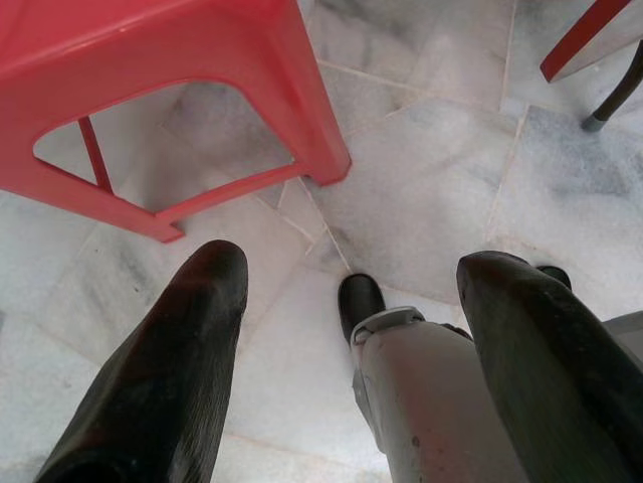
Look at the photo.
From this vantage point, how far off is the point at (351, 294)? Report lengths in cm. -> The point at (351, 294) sits about 61.4 cm away.
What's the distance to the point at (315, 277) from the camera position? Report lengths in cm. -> Maybe 63.9 cm.
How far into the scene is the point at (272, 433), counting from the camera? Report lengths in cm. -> It's 63.4 cm away.
